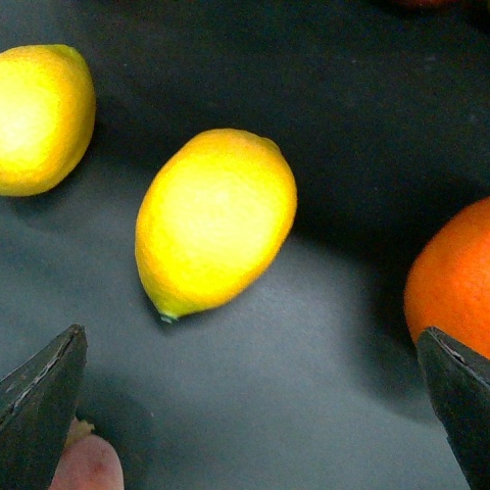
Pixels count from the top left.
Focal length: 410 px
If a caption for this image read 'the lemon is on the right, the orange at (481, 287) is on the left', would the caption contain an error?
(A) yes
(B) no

A

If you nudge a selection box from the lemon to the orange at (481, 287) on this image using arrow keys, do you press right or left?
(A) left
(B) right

B

